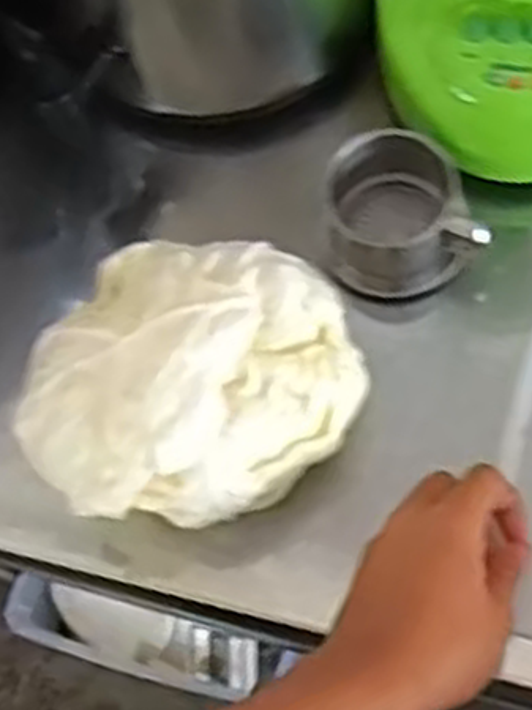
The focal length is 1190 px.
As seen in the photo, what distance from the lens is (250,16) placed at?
2.301 ft

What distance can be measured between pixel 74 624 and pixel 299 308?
711 millimetres

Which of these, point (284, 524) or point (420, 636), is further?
point (284, 524)

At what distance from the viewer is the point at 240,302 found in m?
0.608

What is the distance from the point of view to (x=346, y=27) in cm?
71.0

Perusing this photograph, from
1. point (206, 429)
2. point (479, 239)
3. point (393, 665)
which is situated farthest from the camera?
point (479, 239)

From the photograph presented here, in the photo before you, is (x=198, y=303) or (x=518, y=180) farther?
(x=518, y=180)

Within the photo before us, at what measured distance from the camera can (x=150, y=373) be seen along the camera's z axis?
591 mm

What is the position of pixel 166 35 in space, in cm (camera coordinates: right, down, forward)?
(-5.9, -19.0, 70.5)

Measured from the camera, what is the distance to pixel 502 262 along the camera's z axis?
0.954 m

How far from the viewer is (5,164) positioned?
755mm

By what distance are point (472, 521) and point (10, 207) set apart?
0.365 meters

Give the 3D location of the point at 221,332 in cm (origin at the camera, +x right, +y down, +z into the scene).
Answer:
(-2.1, -1.2, 59.9)

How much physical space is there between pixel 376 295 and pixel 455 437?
0.338 ft

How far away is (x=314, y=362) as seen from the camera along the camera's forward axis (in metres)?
0.610

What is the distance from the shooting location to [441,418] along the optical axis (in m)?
0.661

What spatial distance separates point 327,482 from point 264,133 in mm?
248

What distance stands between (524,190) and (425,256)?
0.086 m

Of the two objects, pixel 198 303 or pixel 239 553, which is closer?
pixel 198 303

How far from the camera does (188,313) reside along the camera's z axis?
605mm

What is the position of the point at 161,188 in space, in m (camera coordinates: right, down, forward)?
(-0.071, -0.115, 0.818)

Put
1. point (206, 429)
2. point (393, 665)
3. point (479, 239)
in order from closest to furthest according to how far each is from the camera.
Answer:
point (393, 665) < point (206, 429) < point (479, 239)

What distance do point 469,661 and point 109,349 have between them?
9.05 inches
